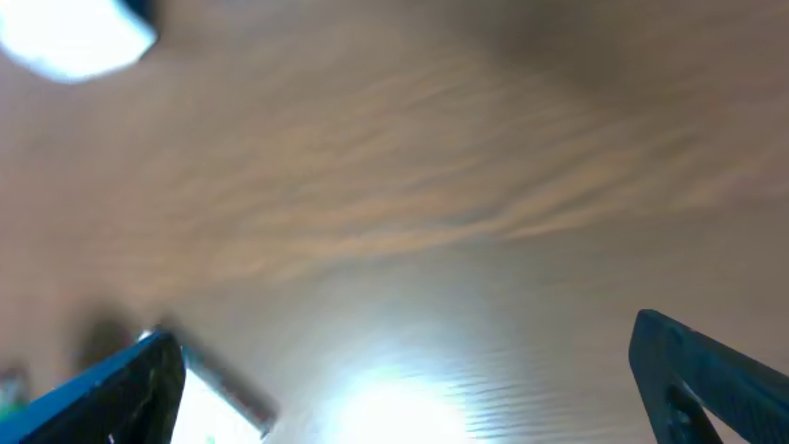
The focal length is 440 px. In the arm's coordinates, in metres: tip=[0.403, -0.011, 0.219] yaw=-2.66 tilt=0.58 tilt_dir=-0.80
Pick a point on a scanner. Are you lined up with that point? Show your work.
Scanner: pixel (60, 15)
Going straight down, the gripper lands at: (457, 284)
Gap right in the image ≈ -0.290 m
Gap up in the image ≈ 0.199 m
Image right, in the arm's axes = (cos(yaw), sin(yaw)) = (cos(-2.66), sin(-2.66)) = (-0.886, -0.463)
Image up, in the arm's axes = (-sin(yaw), cos(yaw)) = (0.463, -0.886)
Move = gap right * image right + gap up * image up = -0.290 * (-0.886, -0.463) + 0.199 * (0.463, -0.886) = (0.349, -0.042) m
Goal = tip + move = (0.403, -0.011) + (0.349, -0.042) = (0.752, -0.053) m
Length of the move = sqrt(0.349^2 + (-0.042)^2) = 0.352 m
Lined up (within 0.02 m)? 0.352 >= 0.02, so no
